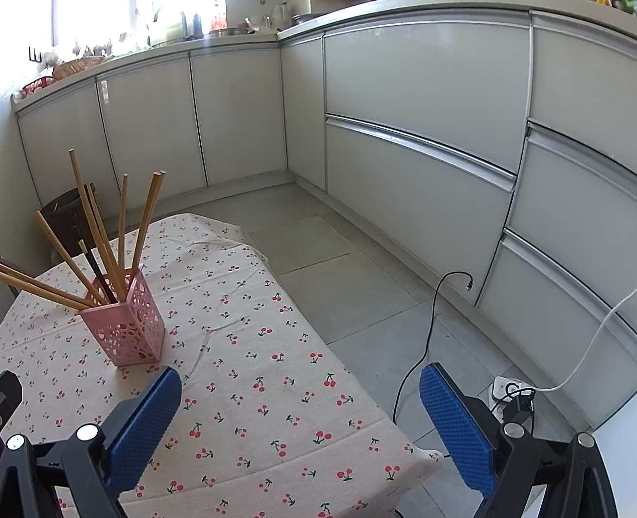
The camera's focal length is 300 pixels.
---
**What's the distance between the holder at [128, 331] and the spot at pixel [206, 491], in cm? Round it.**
19

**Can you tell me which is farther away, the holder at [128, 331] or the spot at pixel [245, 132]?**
spot at pixel [245, 132]

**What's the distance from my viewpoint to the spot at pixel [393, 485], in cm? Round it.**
21

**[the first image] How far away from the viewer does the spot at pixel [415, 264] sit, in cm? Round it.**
87

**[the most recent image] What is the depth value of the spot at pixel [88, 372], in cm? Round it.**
29

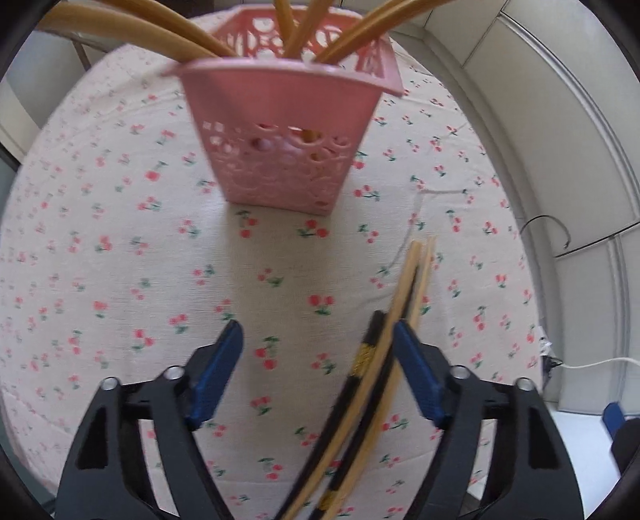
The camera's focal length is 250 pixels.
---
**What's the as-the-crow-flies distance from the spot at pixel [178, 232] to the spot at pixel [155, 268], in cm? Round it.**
3

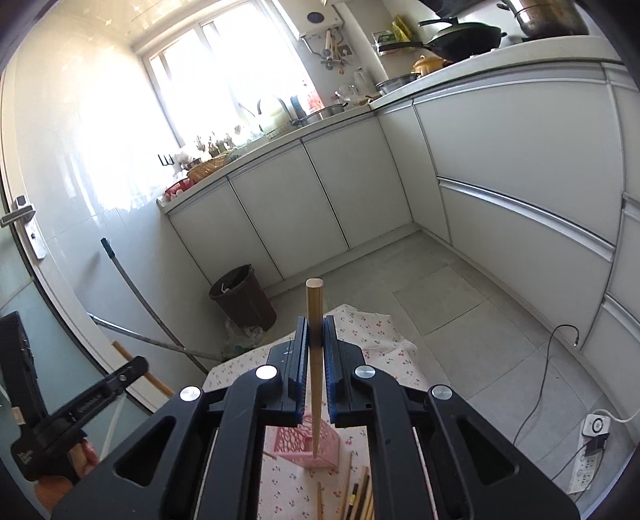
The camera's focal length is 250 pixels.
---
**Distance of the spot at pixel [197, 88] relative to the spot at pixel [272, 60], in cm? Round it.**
62

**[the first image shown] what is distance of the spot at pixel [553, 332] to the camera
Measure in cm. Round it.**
44

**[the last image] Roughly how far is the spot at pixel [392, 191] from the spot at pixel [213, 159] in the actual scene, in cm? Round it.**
98

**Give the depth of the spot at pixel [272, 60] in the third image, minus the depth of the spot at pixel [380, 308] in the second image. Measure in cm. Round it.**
118

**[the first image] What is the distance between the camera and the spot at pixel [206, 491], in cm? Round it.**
19

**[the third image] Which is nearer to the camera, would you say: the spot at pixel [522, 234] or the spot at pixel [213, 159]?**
spot at pixel [522, 234]

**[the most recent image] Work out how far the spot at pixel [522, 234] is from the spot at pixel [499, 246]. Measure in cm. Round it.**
14

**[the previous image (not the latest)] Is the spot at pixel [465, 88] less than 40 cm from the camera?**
no

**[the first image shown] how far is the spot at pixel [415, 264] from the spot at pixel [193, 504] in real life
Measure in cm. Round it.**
82

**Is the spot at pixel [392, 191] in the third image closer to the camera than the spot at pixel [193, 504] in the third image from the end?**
no

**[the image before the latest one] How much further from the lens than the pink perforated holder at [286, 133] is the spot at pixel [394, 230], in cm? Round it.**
8

